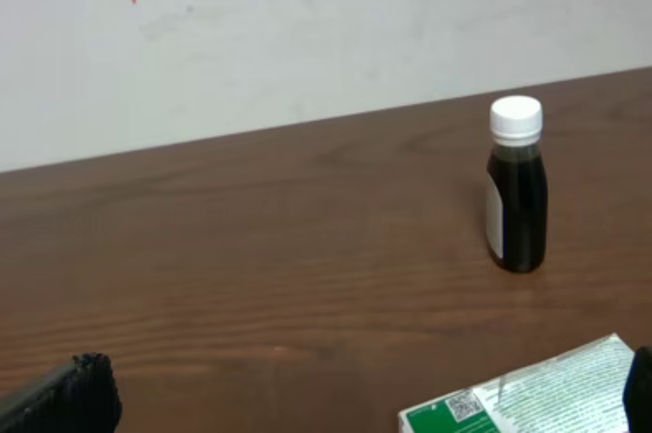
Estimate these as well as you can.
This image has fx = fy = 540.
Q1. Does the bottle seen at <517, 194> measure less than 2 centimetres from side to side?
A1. No.

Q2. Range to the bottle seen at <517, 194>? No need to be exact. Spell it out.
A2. Thirty-three centimetres.

